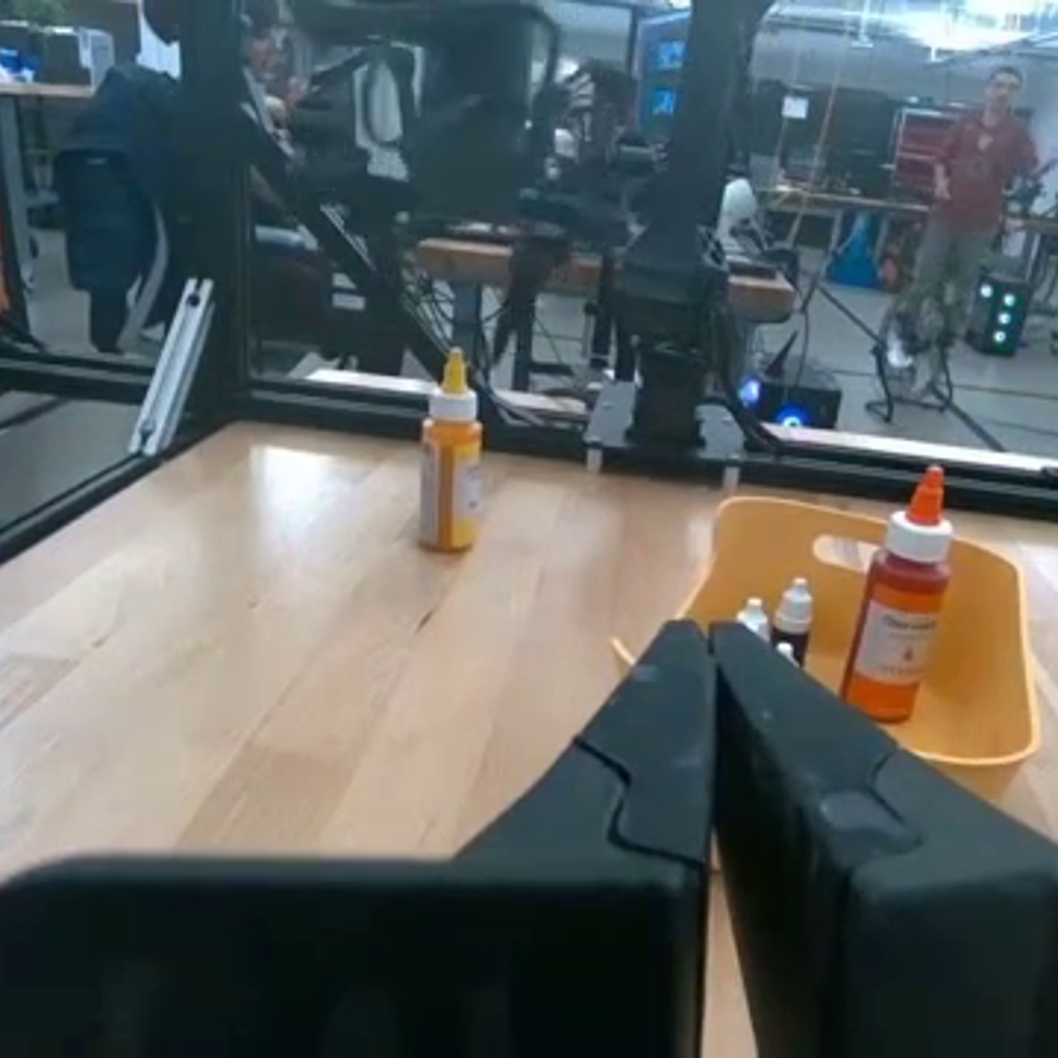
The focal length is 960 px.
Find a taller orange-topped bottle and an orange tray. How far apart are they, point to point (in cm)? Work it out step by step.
Taller orange-topped bottle: pixel (906, 586), depth ≈ 41.9 cm
Orange tray: pixel (971, 662), depth ≈ 43.7 cm
Offset in the image plane ≈ 5.1 cm
Depth offset = 43.7 - 41.9 = 1.8 cm
Total distance = √(offset in the image plane² + depth offset²) = √(5.1² + 1.8²) = 5.4 cm
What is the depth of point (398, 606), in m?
0.506
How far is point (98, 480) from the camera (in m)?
0.611
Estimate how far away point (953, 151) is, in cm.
372.7
